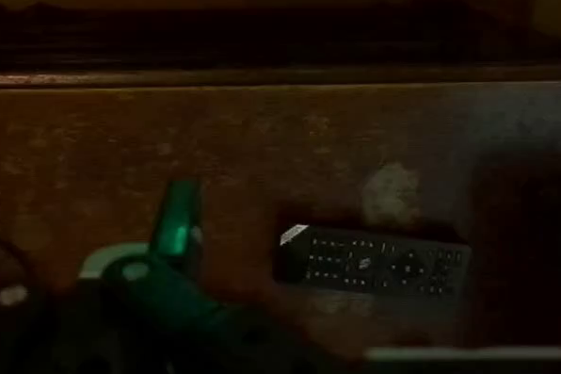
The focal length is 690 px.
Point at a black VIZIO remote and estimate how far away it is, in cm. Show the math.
Location: (346, 260)
Edge pixels: (277, 252), (464, 273)
Size in the image = √((464 − 277)² + (273 − 252)²) = 188 px
True size ≈ 15.8 cm
Depth = focal length × true size / size in the image = 690 × 15.8 / 188 = 58.0 cm
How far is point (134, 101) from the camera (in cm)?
55.2
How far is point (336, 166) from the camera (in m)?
0.57
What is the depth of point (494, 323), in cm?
61.6
